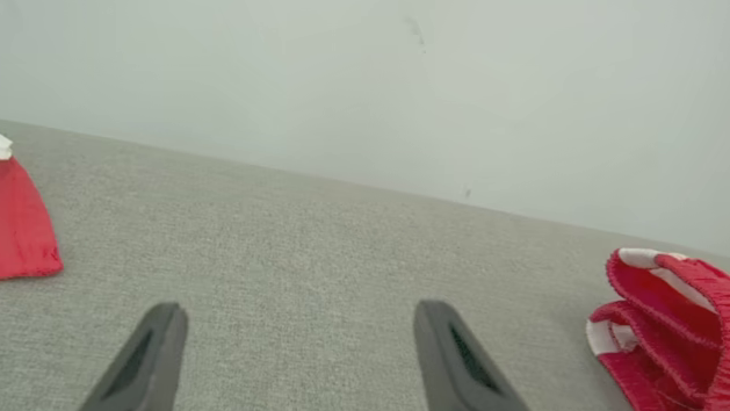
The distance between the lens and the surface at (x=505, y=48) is 65.8 cm.
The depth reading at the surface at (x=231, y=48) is 61.2 cm.
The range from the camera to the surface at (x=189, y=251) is 28.1 cm.
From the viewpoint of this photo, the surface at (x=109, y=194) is 31.3 cm away.
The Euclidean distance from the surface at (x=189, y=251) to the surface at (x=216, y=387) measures 9.1 cm.
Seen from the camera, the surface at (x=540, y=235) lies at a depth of 42.9 cm.
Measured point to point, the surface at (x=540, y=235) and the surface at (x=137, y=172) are 28.0 cm apart.
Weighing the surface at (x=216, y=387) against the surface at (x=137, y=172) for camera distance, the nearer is the surface at (x=216, y=387).
